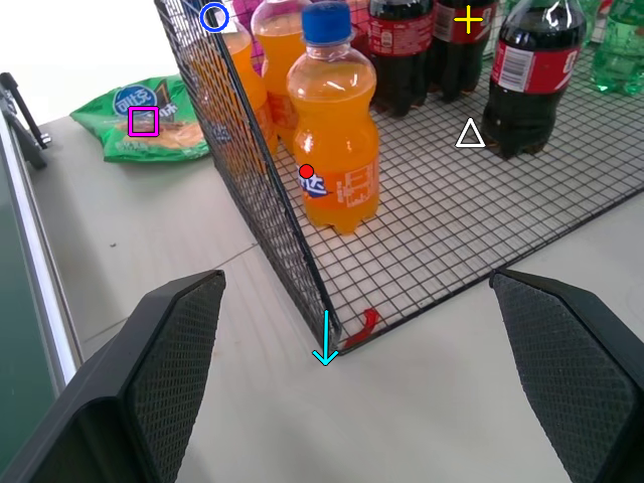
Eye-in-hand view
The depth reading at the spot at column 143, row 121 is 44.2 cm.
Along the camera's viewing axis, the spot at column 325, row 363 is 24.3 cm out.
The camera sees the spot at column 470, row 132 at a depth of 39.4 cm.
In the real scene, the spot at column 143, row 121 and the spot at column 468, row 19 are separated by 35.7 cm, point to point.
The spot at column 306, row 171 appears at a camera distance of 29.3 cm.
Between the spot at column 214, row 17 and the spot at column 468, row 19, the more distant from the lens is the spot at column 468, row 19.
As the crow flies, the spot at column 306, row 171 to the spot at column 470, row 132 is 19.9 cm.
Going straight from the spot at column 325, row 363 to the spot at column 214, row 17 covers 19.2 cm.
